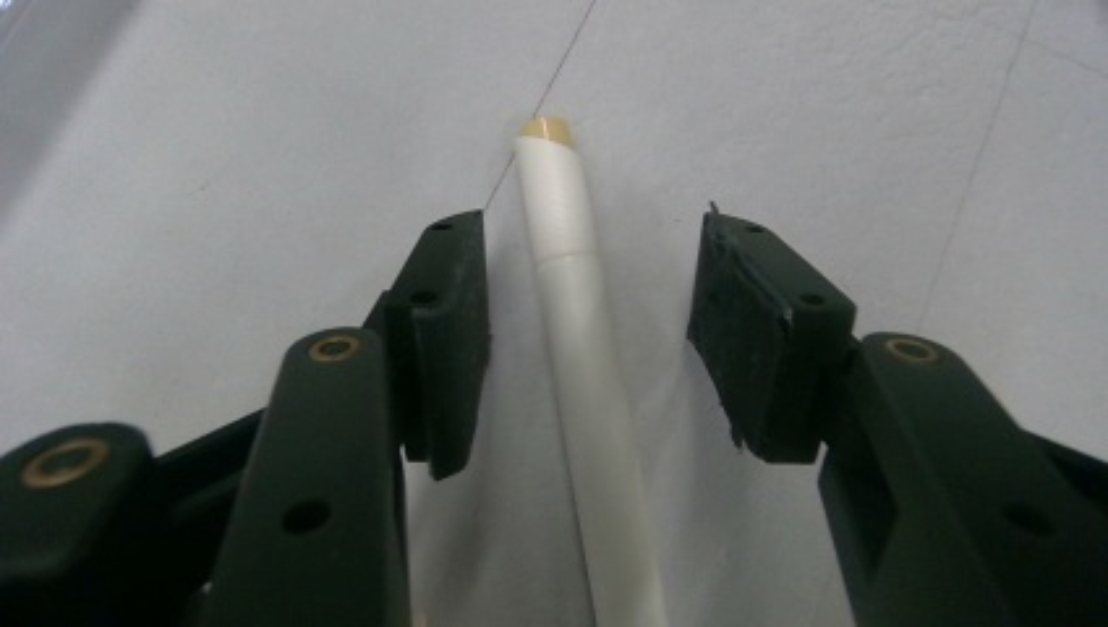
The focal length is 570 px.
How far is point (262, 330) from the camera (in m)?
0.111
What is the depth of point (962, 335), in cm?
11.9
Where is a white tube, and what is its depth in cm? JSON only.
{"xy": [589, 393], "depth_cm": 10.7}
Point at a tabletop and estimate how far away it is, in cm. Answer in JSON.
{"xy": [915, 158], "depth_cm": 12.4}
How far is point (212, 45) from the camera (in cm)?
11.9
